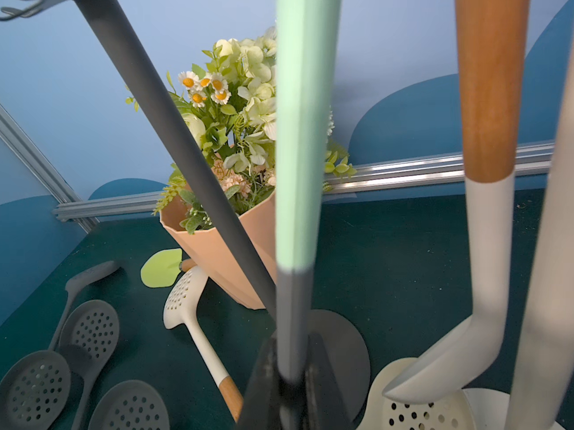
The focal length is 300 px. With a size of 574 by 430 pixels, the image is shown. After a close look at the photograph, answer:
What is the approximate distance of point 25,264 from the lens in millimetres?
728

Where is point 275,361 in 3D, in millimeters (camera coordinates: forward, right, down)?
(85, -3, 36)

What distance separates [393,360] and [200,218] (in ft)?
0.899

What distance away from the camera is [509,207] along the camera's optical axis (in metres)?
0.125

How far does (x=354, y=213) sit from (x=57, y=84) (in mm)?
639

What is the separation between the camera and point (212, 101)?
0.314m

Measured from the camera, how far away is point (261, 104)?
0.936 feet

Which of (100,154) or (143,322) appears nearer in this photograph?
(143,322)

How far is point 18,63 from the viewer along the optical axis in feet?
1.855

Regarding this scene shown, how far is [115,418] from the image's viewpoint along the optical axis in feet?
1.273

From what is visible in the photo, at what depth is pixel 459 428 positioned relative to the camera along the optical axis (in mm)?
288

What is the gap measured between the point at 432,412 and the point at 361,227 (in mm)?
265

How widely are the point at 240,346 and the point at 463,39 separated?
1.411 ft

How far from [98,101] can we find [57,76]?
0.284 feet

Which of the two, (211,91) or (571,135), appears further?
(211,91)

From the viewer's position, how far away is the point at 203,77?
0.325m

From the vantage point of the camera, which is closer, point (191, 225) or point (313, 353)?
point (313, 353)

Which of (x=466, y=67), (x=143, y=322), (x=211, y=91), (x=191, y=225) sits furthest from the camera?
(x=143, y=322)

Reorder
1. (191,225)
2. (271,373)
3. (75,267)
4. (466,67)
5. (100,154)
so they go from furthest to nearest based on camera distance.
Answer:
(75,267) > (100,154) > (191,225) > (466,67) > (271,373)

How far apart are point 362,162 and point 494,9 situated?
0.436 m

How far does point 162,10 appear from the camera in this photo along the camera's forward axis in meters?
0.430

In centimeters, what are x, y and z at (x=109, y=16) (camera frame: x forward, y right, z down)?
(13.5, -8.6, -9.0)

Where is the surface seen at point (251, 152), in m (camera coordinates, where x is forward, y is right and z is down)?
(0.308, -0.037, -0.062)
